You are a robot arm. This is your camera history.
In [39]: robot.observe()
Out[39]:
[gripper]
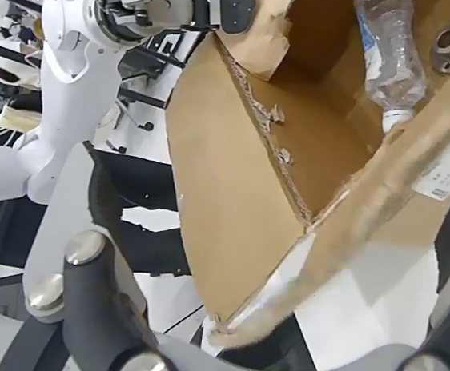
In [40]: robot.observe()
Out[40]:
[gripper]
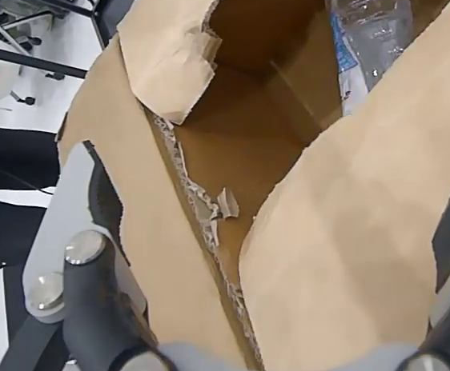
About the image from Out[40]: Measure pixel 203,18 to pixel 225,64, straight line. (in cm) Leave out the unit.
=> 14.8
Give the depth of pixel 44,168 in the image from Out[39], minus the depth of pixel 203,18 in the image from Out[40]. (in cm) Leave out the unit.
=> 43.0
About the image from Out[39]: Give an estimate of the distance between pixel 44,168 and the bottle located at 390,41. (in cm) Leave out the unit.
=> 53.0
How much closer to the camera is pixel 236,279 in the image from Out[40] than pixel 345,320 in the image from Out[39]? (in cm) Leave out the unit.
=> 20.3
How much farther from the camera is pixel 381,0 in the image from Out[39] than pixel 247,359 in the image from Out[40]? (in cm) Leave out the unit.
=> 17.2
